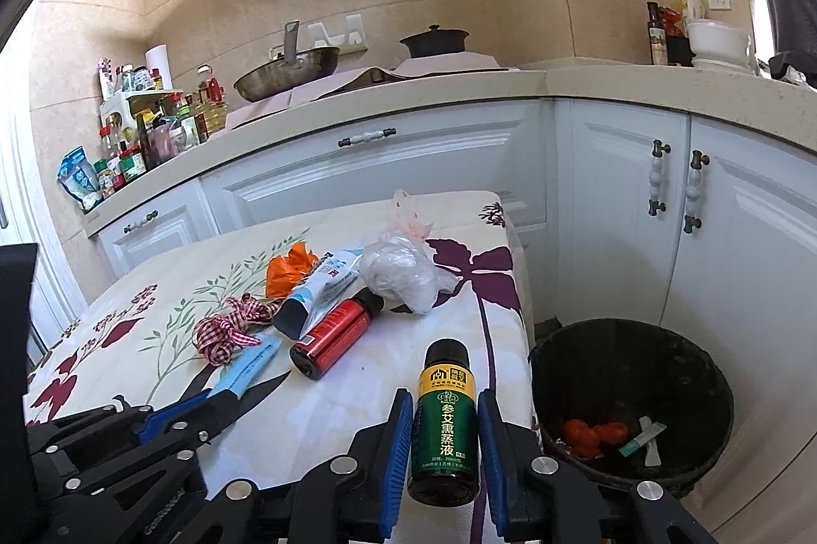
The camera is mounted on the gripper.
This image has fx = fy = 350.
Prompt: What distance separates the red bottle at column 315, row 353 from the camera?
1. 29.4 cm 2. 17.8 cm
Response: 2

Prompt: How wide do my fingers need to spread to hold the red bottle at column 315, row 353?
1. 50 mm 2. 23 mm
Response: 2

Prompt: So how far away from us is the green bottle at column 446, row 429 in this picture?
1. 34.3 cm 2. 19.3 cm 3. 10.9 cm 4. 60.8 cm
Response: 3

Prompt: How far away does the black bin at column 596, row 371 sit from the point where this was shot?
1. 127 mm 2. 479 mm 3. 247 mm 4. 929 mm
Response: 2

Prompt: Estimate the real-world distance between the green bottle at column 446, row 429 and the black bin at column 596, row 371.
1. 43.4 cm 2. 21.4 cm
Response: 1

